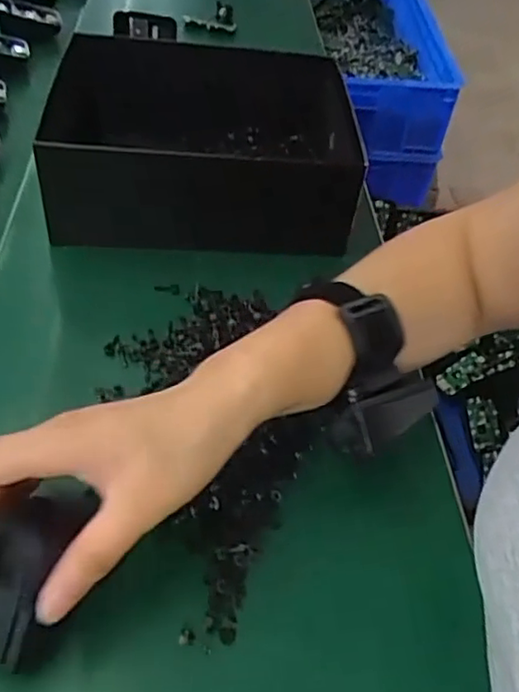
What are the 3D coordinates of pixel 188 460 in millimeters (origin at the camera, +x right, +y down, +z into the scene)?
(-32, 51, 285)

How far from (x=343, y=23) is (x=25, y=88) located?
0.839 metres

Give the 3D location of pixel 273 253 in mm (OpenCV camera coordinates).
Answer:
(11, -73, 495)

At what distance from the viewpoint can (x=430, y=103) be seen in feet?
3.195

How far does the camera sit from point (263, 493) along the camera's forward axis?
0.355m

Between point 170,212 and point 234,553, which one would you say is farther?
point 170,212

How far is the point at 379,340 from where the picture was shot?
1.110ft

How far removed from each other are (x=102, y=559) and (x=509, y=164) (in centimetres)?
180.8

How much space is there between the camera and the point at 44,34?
2.189ft

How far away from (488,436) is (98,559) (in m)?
0.498

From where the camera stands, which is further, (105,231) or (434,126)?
(434,126)

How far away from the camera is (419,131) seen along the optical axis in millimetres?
1020

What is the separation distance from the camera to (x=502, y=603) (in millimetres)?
213

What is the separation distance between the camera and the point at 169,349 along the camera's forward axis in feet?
1.371

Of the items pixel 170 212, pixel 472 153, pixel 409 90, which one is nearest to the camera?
pixel 170 212

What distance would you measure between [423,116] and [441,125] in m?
0.040

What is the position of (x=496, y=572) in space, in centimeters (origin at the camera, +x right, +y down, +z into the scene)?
(8.2, 7.9, 21.9)

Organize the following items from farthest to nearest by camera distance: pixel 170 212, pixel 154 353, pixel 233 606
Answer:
1. pixel 170 212
2. pixel 154 353
3. pixel 233 606

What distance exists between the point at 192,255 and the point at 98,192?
0.274 feet

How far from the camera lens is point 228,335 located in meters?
0.429

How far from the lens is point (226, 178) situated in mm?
444

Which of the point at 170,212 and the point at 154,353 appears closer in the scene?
the point at 154,353

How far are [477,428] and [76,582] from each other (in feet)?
1.648
